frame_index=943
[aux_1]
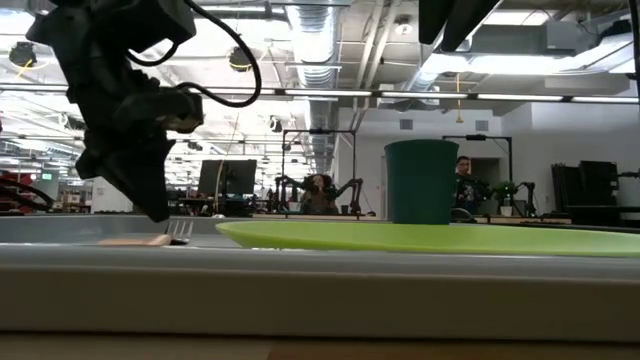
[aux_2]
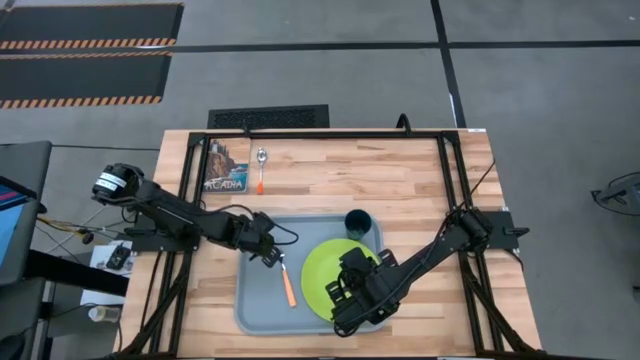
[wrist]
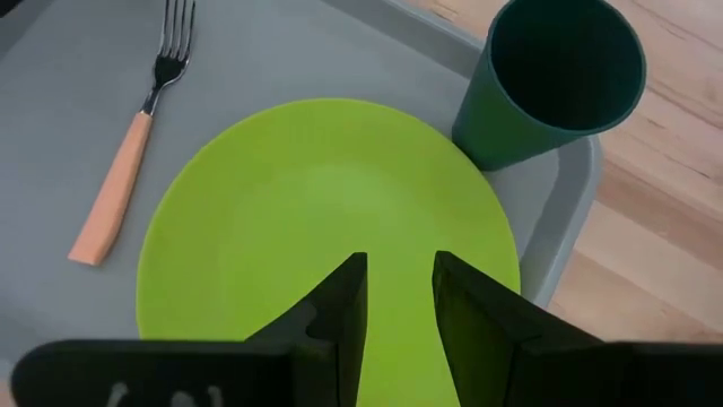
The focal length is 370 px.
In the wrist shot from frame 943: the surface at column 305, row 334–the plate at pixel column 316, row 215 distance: 197 mm
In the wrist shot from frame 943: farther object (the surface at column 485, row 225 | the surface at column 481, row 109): The surface at column 485, row 225
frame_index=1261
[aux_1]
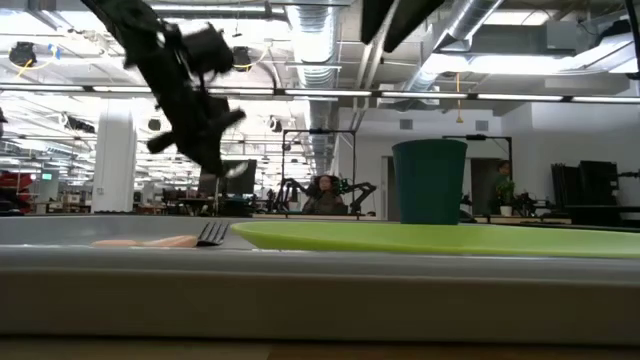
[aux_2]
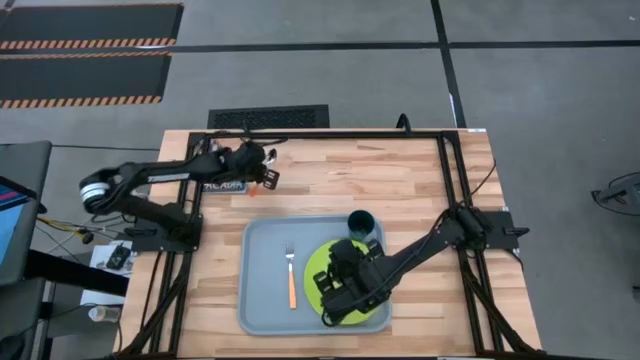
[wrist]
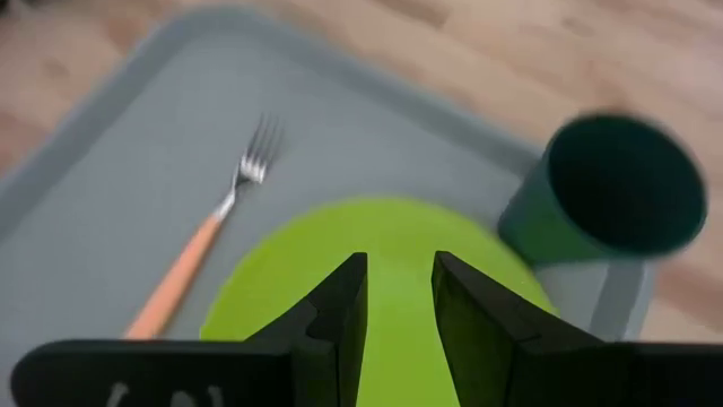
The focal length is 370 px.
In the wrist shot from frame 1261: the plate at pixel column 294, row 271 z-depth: 255 mm
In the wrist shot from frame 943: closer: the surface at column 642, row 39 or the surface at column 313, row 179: The surface at column 313, row 179
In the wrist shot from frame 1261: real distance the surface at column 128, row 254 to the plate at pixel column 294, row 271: 131 mm
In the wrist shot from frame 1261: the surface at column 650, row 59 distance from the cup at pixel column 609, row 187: 231 mm
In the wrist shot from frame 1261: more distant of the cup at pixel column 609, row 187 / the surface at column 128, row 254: The surface at column 128, row 254
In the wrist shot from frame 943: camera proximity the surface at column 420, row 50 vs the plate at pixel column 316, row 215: The plate at pixel column 316, row 215
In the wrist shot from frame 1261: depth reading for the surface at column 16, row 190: 276 mm
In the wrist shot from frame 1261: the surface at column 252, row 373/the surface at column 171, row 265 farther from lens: The surface at column 171, row 265
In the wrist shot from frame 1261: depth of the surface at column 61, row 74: 332 mm
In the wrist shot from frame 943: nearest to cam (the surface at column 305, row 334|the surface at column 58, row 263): The surface at column 305, row 334
